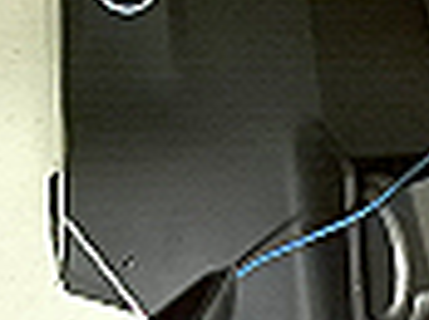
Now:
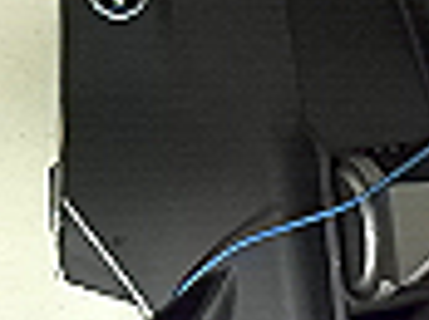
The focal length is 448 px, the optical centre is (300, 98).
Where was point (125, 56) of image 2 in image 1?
[132, 55]
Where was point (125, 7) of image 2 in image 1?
[133, 0]
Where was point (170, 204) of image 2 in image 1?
[181, 221]
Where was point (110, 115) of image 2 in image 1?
[116, 122]
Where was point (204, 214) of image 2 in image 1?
[218, 232]
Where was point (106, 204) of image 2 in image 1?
[111, 221]
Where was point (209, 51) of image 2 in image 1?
[225, 51]
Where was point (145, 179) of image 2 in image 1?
[154, 194]
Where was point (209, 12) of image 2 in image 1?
[225, 5]
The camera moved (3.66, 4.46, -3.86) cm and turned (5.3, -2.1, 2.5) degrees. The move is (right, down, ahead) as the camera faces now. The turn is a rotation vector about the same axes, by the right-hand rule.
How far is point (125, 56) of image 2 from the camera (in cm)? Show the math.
Match in image 1: (132, 55)
Lens distortion: small
With the camera's turn undone = (132, 55) rotated by (-5.3, 2.1, -2.5) degrees = (150, 104)
Disparity in y = 104 - 56 = 48 px
Pixels from centre = 104 - 98 = 6 px
Depth = (focal length · move down - pixels from centre · move ahead) / disparity = (448 · 4.46 - 6 · (-3.86)) / 48 = (1998.08 - (-23.16)) / 48 = 2021.24 / 48 = 42.1 cm
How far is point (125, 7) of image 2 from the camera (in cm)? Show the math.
Match in image 1: (133, 0)
Lens distortion: small
With the camera's turn undone = (133, 0) rotated by (-5.3, 2.1, -2.5) degrees = (151, 50)
Disparity in y = 50 - 7 = 43 px
Pixels from centre = 50 - 98 = -48 px
Depth = (focal length · move down - pixels from centre · move ahead) / disparity = (448 · 4.46 - (-48) · (-3.86)) / 43 = (1998.08 - 185.28) / 43 = 1812.8 / 43 = 42.2 cm
